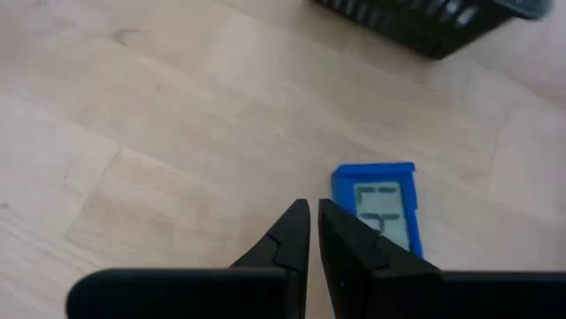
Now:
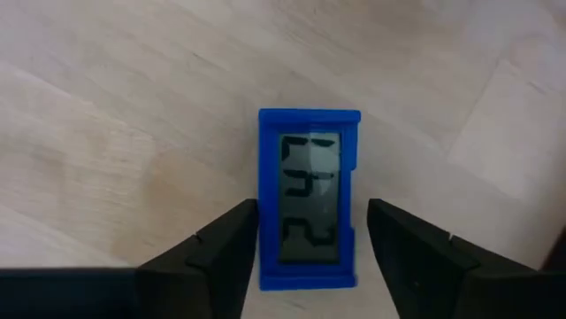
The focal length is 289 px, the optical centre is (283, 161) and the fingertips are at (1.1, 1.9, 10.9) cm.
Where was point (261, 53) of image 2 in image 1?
[327, 130]
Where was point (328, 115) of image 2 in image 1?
[390, 167]
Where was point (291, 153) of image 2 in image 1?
[363, 200]
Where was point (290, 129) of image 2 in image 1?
[362, 180]
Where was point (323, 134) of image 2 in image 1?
[387, 183]
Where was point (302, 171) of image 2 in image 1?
[374, 213]
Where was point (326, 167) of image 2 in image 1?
[393, 209]
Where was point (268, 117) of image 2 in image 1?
[345, 171]
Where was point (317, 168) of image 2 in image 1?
[386, 210]
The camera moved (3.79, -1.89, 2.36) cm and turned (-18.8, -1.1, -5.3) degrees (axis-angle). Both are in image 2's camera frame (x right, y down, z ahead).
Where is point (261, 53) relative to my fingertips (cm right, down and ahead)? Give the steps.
Same point in image 1: (327, 130)
Lens distortion: small
Without the rotation = (327, 130) rotated by (18.8, 1.1, 5.3) degrees = (345, 32)
Disparity in x = 345 - 261 = 84 px
Pixels from centre = 345 - 283 = 62 px
Depth = (focal length * move right - pixels from centre * move ahead) / disparity = (289 * 3.79 - 62 * 2.36) / 84 = (1095.31 - 146.32) / 84 = 948.99 / 84 = 11.3 cm
Right of the camera = (x - centre x) * depth / focal length = (261 - 283) * 11.3 / 289 = -0.9 cm
Down from the camera = (y - centre y) * depth / focal length = (53 - 161) * 11.3 / 289 = -4.2 cm
From the fingertips = (right, down, depth) - fingertips = (-0.9, -4.2, 11.3) - (1.1, 1.9, 10.9) = (-2.0, -6.1, 0.4) cm
Would closing now pinch that exact spot? no
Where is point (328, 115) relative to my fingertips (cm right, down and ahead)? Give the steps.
Same point in image 1: (390, 167)
Lens distortion: small
Without the rotation = (390, 167) rotated by (18.8, 1.1, 5.3) degrees = (405, 80)
Disparity in x = 405 - 328 = 77 px
Pixels from centre = 405 - 283 = 122 px
Depth = (focal length * move right - pixels from centre * move ahead) / disparity = (289 * 3.79 - 122 * 2.36) / 77 = (1095.31 - 287.92) / 77 = 807.39 / 77 = 10.5 cm
Right of the camera = (x - centre x) * depth / focal length = (328 - 283) * 10.5 / 289 = 1.6 cm
Down from the camera = (y - centre y) * depth / focal length = (115 - 161) * 10.5 / 289 = -1.7 cm
From the fingertips = (right, down, depth) - fingertips = (1.6, -1.7, 10.5) - (1.1, 1.9, 10.9) = (0.5, -3.6, -0.4) cm
Would closing now pinch that exact spot? no
